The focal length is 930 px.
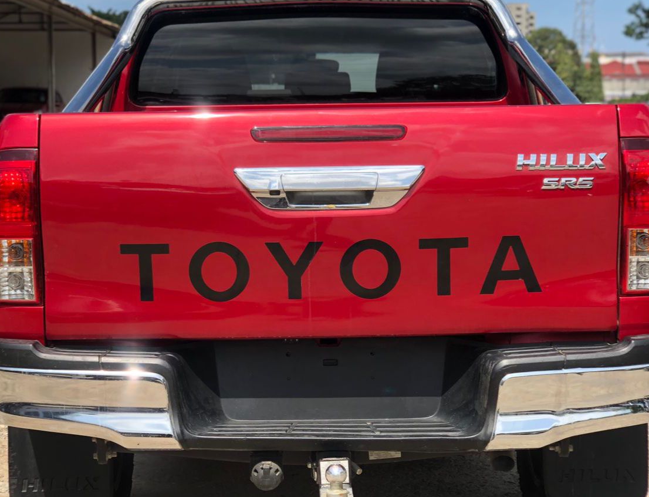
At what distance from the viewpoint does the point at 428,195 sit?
268cm

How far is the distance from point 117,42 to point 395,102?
113 centimetres

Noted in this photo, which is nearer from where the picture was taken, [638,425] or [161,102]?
[638,425]

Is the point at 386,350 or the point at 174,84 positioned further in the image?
the point at 174,84

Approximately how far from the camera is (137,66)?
13.0ft

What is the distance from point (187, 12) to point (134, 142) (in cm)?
139

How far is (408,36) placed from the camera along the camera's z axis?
3.88 m

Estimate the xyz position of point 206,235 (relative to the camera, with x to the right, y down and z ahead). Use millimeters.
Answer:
(-338, -39, 2684)

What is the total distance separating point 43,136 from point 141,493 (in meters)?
1.82

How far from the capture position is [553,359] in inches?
104

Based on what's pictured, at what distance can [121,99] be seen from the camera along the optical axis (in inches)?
155

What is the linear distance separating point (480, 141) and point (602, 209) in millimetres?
403

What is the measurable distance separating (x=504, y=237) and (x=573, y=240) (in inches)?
7.9

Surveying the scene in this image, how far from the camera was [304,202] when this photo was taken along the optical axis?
2.69m

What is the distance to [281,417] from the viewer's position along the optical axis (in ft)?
9.17

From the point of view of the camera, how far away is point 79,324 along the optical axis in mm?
2728

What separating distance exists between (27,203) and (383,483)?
6.91 ft

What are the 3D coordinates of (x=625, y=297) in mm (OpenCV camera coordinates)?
(883, 143, 2731)

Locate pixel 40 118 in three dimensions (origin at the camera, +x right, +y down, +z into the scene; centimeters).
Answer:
(-83, -38, 273)

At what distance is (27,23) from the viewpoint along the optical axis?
26696mm
